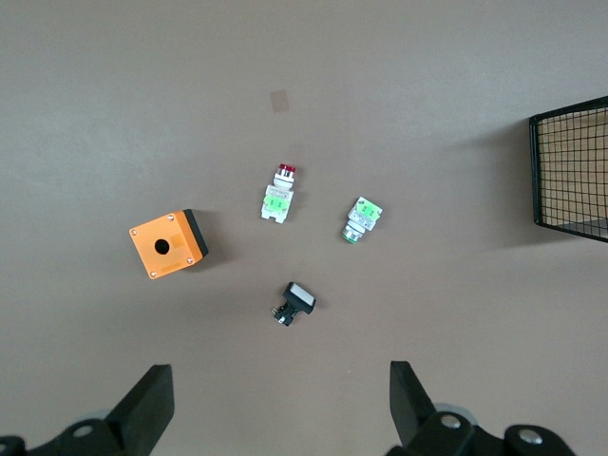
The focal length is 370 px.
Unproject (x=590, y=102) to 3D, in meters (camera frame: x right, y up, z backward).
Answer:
(0.320, 0.147, -0.412)

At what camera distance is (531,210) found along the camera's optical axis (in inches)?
21.23

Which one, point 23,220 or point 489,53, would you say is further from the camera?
point 23,220

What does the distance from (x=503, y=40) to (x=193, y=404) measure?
28.82 inches

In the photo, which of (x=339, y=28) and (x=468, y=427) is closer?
(x=468, y=427)

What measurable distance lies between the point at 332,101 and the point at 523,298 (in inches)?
16.39

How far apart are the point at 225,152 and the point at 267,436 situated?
1.565ft

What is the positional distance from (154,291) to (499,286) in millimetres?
540

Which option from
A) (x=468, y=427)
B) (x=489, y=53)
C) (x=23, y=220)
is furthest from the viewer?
(x=23, y=220)

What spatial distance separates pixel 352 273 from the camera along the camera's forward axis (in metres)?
0.568

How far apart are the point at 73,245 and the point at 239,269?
269 millimetres

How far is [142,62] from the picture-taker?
526 mm

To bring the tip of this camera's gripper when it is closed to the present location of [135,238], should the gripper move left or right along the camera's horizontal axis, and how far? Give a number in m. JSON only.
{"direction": "left", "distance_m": 0.227}

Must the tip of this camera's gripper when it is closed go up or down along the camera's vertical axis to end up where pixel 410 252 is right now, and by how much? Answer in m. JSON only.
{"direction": "up", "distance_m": 0.032}

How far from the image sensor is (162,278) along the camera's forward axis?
1.913 ft

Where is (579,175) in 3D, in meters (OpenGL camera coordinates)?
(0.369, 0.077, -0.495)

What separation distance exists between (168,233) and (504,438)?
473 mm

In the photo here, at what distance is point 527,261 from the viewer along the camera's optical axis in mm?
552

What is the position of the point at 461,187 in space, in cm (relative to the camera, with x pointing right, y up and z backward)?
(22.6, 6.5, -53.8)

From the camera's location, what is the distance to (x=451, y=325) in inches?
22.64

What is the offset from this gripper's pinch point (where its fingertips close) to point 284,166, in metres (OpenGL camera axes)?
(-0.022, 0.156, -0.363)

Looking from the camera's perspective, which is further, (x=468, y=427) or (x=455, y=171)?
(x=455, y=171)

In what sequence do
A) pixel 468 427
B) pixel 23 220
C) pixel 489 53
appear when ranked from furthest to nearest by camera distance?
pixel 23 220 → pixel 489 53 → pixel 468 427

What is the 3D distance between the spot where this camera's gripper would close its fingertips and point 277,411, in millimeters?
513

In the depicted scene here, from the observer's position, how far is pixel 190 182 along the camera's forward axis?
55.4 cm

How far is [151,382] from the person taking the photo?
13.2 centimetres

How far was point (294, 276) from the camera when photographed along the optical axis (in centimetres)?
57.3
